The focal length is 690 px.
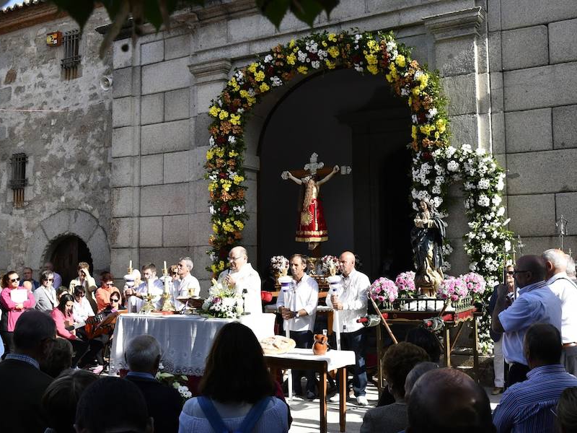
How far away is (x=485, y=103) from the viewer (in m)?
9.79

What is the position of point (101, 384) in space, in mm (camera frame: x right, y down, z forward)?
(-701, 628, 2586)

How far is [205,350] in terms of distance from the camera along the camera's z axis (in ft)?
27.0

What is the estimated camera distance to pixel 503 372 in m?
8.61

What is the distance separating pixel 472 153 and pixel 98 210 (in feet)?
26.6

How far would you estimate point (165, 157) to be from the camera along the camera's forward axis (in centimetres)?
1259

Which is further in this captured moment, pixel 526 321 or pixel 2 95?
pixel 2 95

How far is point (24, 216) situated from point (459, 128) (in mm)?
10203

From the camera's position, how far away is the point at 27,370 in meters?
3.58

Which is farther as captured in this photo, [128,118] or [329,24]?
[128,118]

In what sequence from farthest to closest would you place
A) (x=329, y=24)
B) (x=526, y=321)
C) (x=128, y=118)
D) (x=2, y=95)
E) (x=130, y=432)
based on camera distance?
(x=2, y=95)
(x=128, y=118)
(x=329, y=24)
(x=526, y=321)
(x=130, y=432)

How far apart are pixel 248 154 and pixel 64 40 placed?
20.0 feet

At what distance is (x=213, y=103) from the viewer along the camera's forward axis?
1190 centimetres

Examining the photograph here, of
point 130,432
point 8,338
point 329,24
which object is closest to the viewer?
point 130,432

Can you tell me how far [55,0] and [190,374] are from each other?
6.83m

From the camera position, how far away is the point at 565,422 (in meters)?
2.65

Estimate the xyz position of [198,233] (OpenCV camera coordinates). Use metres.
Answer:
(-1.57, 0.30, 12.05)

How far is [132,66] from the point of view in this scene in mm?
13158

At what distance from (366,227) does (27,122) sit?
27.0 feet

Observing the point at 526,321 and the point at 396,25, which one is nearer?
the point at 526,321

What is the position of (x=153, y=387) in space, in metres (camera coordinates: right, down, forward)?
(-0.74, 0.95, 3.81)

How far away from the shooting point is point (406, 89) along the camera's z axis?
10.1 m

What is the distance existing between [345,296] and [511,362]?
3.87 metres
